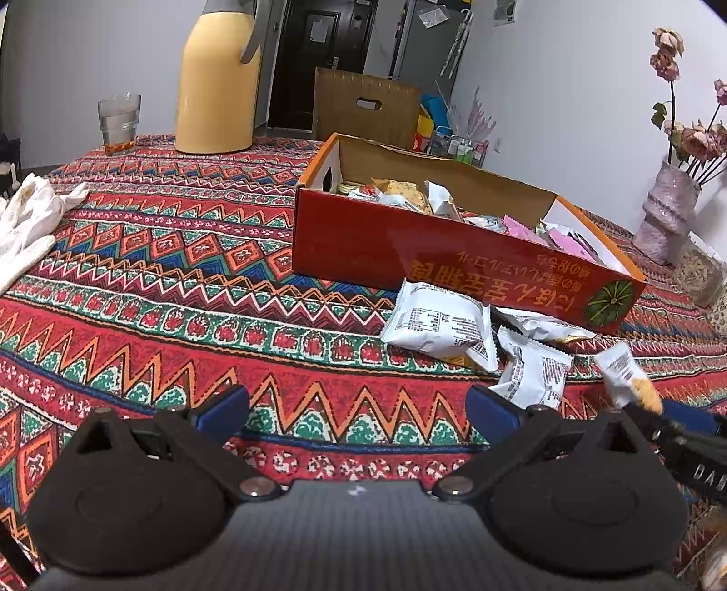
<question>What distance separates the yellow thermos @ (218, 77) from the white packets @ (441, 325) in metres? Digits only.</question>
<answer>0.487</answer>
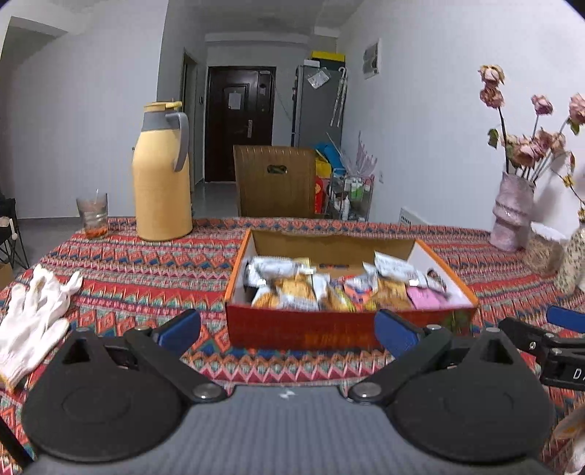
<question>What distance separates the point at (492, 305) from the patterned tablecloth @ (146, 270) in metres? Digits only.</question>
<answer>0.649</answer>
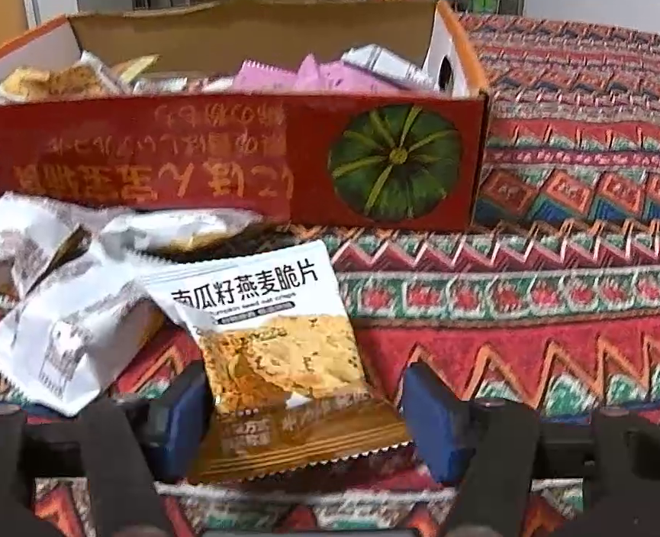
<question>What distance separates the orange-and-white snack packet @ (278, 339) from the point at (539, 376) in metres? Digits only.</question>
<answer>0.099</answer>
